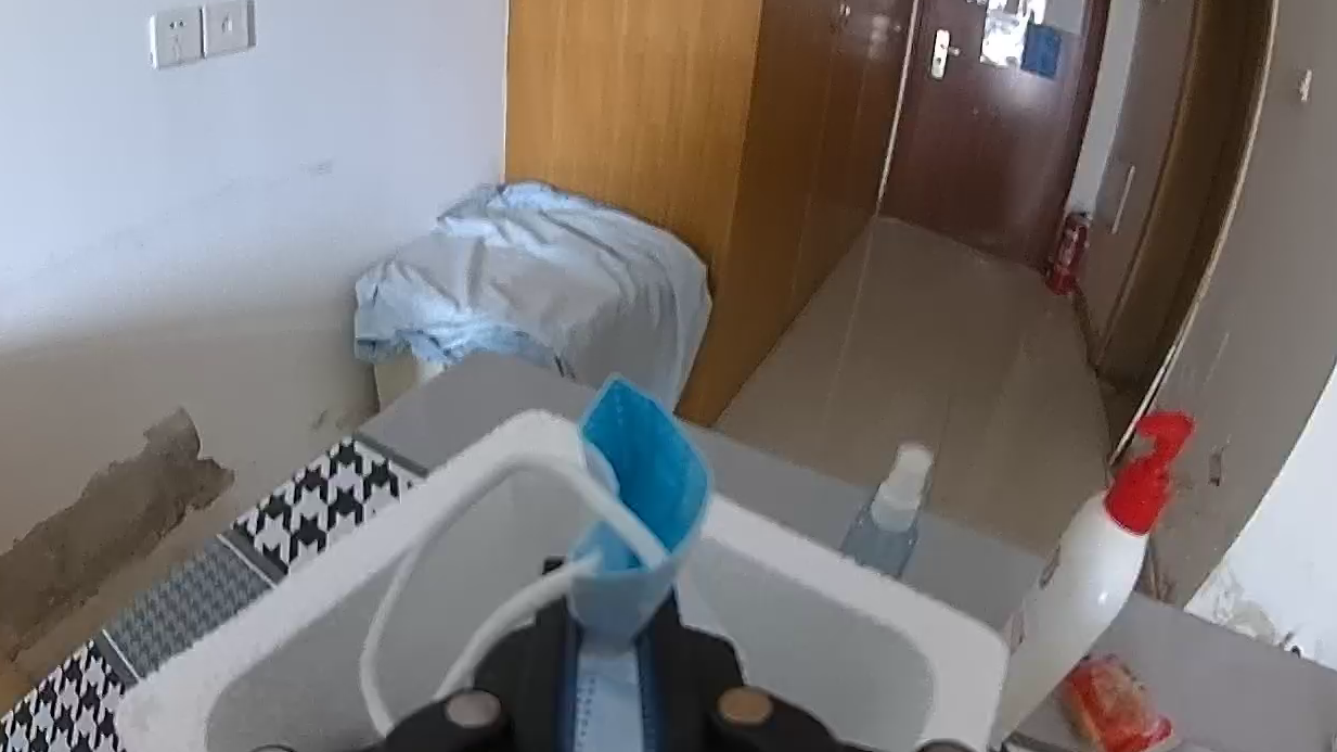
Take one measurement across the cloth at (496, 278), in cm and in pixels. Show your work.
Physical span ≈ 67.8 cm
Opposite edges: (381, 262), (709, 309)
Apparent span = √((709 - 381)² + (309 - 262)²) = 331 px
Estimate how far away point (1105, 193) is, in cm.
250.9
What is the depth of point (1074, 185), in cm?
272.7
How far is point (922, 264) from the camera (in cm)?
290.2
